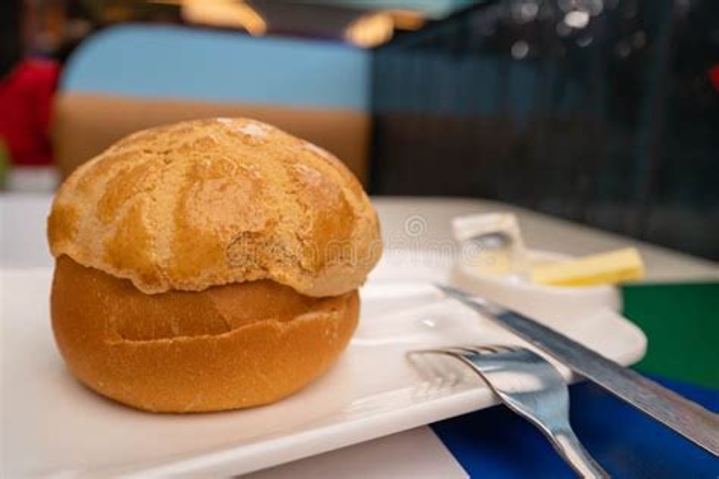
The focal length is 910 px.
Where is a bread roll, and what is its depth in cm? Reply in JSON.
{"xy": [207, 267], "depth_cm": 28.0}
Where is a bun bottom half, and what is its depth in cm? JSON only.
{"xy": [196, 341], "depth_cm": 28.4}
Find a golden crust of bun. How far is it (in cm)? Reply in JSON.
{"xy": [219, 212], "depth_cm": 28.5}
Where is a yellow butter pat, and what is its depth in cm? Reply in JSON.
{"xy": [592, 270], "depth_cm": 40.4}
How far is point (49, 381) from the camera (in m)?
0.296
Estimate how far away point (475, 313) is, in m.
0.358
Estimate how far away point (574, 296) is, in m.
0.371
